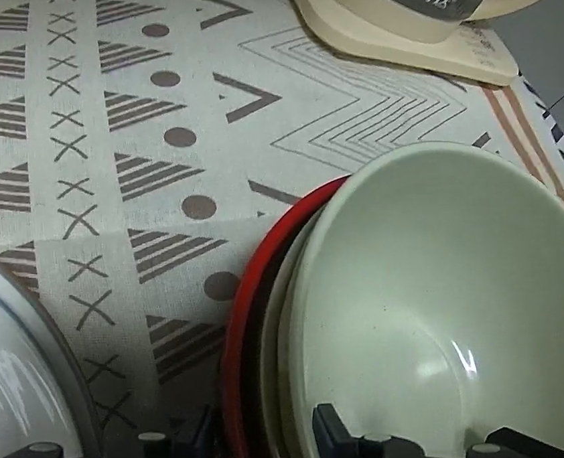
Which is farther from the spot the photo was taken from, the pale green bowl at (467, 313) or the surface at (494, 144)?
Answer: surface at (494, 144)
Using depth, how far is the surface at (197, 224) from the surface at (110, 361) in cm?
Answer: 8.1
What's the spatial distance between the patterned cloth at (112, 132) and the surface at (143, 235) in cm?
Answer: 6.5
What distance is the surface at (180, 26) from the camera at in cm?
Answer: 31.3
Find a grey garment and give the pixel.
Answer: not in the image
